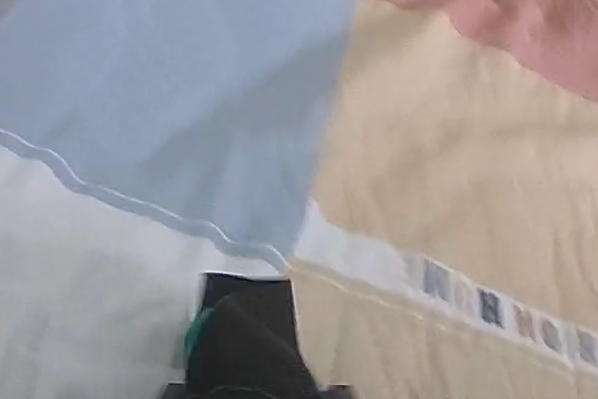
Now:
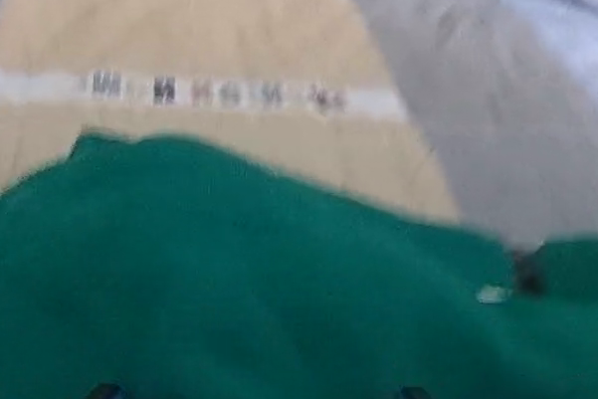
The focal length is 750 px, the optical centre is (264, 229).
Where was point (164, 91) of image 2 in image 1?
[490, 311]
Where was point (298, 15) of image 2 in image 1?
out of view
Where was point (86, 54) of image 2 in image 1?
[410, 222]
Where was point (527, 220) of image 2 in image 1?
out of view
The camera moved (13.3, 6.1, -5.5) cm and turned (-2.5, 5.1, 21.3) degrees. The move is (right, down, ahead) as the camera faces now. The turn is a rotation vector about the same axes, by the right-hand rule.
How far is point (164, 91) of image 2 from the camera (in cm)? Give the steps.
In image 1: (490, 311)
Lens distortion: too large to triangulate
Depth by eye ≈ 40.2 cm
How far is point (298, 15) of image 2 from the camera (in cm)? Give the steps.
In image 1: out of view, so can't triangulate
Depth by eye ≈ 49.3 cm
